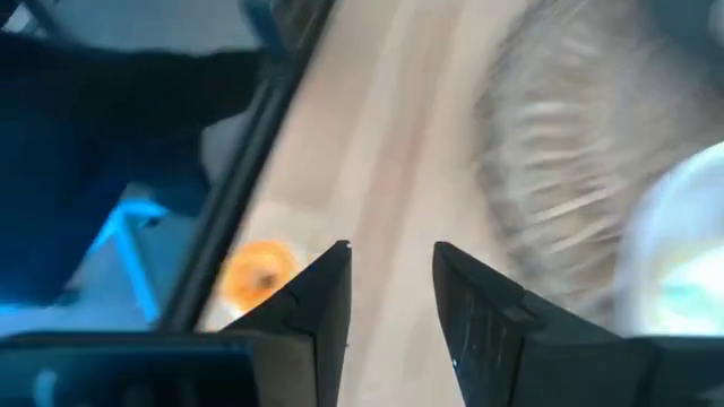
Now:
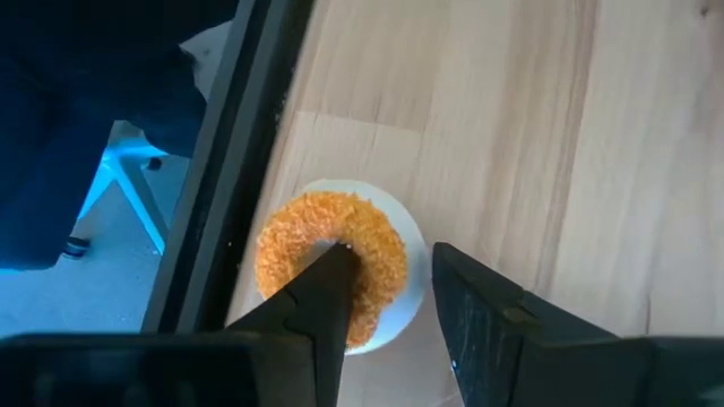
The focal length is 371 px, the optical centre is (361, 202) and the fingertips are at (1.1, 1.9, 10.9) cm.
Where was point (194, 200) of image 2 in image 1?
[191, 254]
